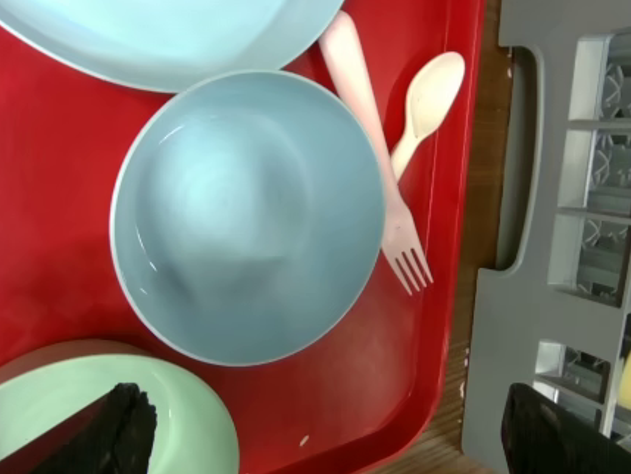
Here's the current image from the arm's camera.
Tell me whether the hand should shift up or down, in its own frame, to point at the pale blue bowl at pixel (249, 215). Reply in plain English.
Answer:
It's down in the gripper's frame.
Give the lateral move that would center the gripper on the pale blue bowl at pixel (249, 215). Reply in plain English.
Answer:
Roughly 3.9 cm left.
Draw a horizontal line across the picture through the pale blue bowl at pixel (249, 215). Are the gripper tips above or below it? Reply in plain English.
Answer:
The gripper tips appear below the pale blue bowl at pixel (249, 215) in the picture.
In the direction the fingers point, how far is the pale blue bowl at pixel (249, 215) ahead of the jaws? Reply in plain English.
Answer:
14.6 cm more.
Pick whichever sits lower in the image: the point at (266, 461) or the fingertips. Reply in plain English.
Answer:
In the image, the point at (266, 461) appears lower than the fingertips.
